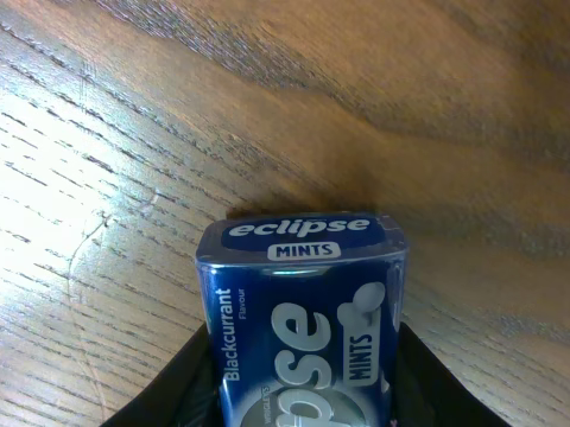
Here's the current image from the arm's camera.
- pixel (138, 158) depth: 8.3 centimetres
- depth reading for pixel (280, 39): 7.5 centimetres
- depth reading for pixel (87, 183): 8.5 centimetres
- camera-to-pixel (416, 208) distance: 8.7 centimetres
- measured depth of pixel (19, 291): 9.4 centimetres
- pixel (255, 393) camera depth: 7.4 centimetres
